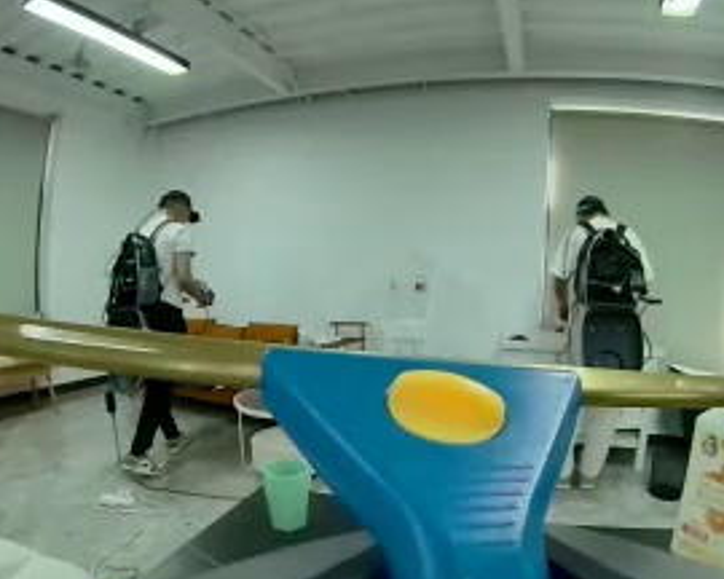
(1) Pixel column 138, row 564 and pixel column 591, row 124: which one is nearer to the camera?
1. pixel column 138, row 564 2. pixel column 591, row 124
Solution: 1
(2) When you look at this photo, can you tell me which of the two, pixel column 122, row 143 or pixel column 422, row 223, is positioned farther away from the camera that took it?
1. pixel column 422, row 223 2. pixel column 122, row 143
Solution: 2
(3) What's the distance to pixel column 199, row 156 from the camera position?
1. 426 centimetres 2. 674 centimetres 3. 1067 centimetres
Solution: 1
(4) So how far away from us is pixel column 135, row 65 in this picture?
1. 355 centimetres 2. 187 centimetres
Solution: 1
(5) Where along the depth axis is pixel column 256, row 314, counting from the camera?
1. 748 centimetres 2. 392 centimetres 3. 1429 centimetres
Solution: 2
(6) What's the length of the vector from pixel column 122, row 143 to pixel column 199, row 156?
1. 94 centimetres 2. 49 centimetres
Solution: 1
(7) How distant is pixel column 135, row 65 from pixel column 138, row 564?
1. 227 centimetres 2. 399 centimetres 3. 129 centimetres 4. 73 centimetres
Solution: 2
